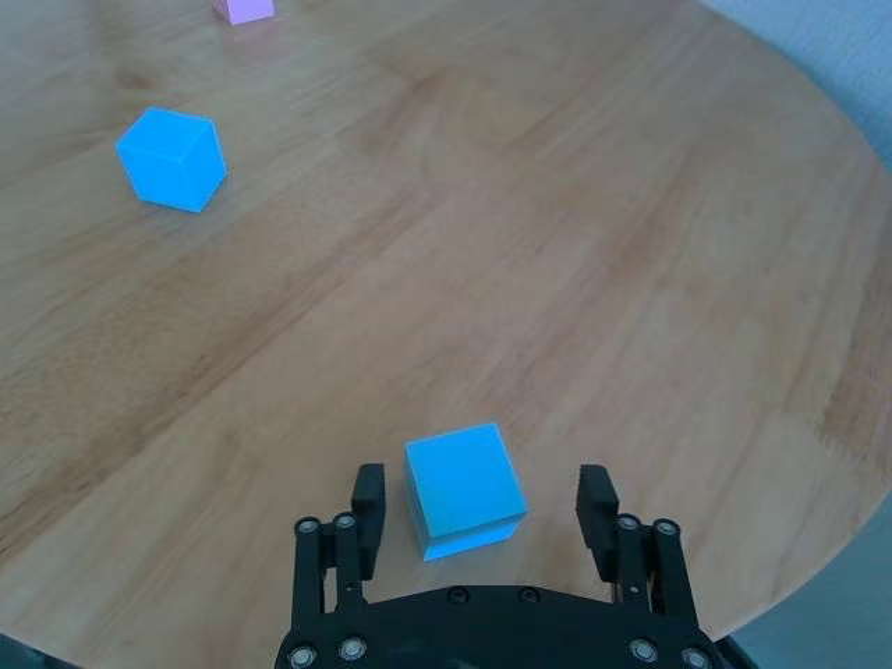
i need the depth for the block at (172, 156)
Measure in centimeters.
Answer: 23.0 cm
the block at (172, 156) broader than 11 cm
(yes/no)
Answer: no
